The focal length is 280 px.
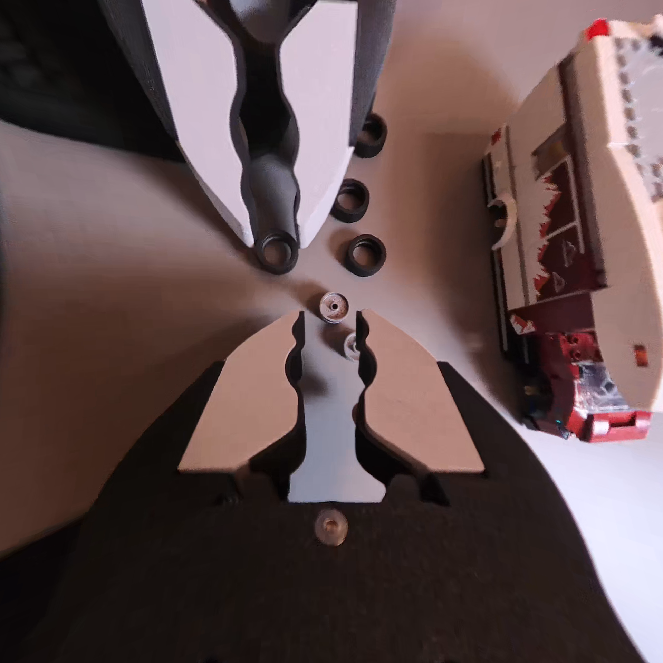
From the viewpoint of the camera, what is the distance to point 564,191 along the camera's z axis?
13.2 cm

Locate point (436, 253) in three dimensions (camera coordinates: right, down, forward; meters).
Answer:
(0.068, -0.050, 0.179)

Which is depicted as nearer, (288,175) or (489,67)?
(288,175)

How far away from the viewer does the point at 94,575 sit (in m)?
0.05

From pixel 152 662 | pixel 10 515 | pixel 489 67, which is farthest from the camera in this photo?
pixel 489 67

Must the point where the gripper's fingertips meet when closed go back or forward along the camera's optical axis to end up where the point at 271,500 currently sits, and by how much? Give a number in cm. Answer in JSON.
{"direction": "back", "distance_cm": 8.8}

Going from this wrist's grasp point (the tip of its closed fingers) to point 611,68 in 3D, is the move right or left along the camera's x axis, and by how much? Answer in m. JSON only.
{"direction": "right", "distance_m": 0.116}

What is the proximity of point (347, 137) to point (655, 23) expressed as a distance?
0.438 ft

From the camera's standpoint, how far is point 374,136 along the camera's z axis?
18.1cm

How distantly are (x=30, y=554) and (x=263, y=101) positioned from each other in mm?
258

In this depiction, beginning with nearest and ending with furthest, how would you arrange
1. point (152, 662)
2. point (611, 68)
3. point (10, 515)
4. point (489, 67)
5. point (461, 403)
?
point (152, 662), point (461, 403), point (611, 68), point (10, 515), point (489, 67)

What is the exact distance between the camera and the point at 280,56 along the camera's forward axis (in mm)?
98

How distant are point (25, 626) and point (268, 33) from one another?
32.3 centimetres

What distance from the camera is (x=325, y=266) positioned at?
0.17 metres

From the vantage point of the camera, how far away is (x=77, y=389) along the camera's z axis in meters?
0.15

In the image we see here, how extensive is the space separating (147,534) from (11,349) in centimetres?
16.6

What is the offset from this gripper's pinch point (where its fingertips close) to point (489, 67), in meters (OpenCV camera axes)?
(0.113, -0.180, 0.054)

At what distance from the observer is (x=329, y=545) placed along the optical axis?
48 mm

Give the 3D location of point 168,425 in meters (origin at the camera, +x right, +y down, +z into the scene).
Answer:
(-0.042, 0.024, 0.072)

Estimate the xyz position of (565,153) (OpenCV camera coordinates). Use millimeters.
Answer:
(110, -83, 131)

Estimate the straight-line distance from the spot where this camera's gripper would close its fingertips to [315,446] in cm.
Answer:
7.6

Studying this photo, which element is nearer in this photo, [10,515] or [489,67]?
[10,515]

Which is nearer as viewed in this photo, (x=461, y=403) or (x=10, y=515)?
(x=461, y=403)

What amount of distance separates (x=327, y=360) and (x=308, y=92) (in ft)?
0.40

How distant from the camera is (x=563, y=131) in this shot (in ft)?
0.43

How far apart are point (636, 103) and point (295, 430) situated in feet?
0.61

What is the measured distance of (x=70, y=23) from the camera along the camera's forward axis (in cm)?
14.8
